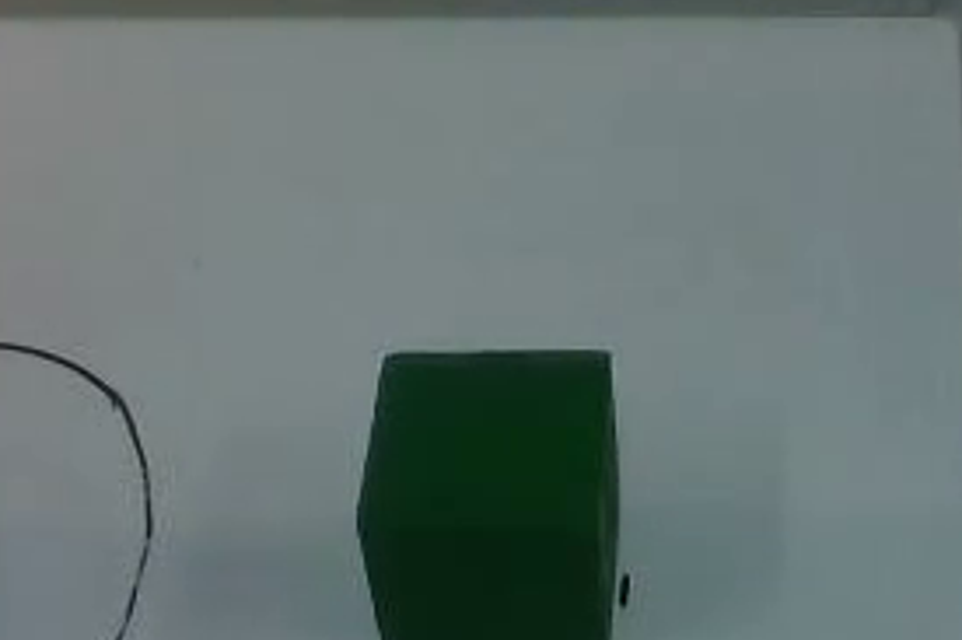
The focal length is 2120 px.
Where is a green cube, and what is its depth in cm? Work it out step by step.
Pixel: (494, 508)
Endpoints: (358, 507), (617, 507)
Apparent span = 617 − 358 = 259 px
Actual span ≈ 5.2 cm
Depth = focal length × actual span / apparent span = 2120 × 5.2 / 259 = 42.6 cm
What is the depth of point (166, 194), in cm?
56.9
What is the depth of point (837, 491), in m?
0.488
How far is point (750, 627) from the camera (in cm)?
46.4
